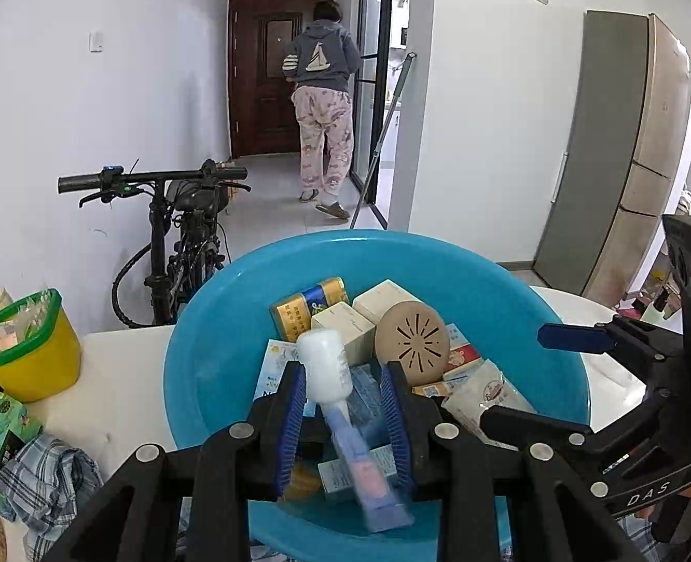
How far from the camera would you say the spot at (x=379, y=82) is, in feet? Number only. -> 6.6
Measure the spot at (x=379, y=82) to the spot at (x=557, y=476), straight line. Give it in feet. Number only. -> 8.1
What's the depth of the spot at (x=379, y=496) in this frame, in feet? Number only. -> 0.6
